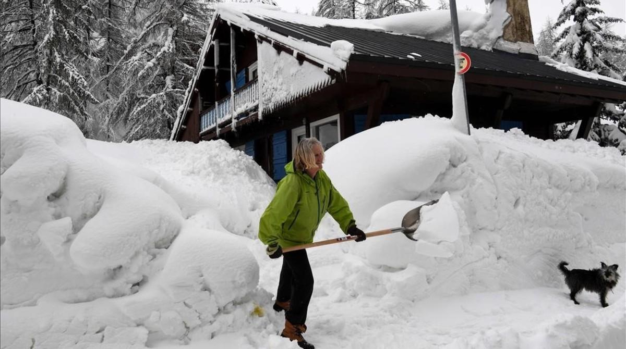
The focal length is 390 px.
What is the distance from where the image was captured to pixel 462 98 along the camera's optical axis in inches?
226

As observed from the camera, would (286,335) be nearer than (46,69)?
Yes

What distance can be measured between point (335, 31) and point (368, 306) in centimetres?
883

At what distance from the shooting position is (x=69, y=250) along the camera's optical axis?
2.65m

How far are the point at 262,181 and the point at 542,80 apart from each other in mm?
6732

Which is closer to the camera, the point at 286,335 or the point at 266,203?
the point at 286,335

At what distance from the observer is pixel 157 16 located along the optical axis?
1927cm

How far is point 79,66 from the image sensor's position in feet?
63.5

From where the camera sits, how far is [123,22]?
22.5 metres

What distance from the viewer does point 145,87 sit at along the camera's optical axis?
62.4 feet

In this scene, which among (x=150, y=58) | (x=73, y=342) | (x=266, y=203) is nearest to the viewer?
(x=73, y=342)

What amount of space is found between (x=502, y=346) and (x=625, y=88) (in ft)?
34.8

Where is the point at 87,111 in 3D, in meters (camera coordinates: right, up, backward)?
(-10.90, 3.04, -18.95)

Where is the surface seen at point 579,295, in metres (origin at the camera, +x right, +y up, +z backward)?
(3.00, -1.37, -4.41)

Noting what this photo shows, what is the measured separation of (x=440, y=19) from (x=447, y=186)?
10.6 m

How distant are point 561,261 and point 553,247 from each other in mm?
233

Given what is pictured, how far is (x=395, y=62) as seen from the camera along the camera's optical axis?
6.91 metres

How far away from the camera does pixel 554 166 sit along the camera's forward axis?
5.62 metres

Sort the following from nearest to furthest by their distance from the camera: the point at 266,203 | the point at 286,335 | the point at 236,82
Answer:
the point at 286,335
the point at 266,203
the point at 236,82

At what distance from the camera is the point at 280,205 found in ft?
9.66

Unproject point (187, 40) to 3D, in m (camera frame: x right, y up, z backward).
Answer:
(-6.32, 6.77, -19.72)

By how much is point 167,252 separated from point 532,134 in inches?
494

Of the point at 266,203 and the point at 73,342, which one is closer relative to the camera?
the point at 73,342
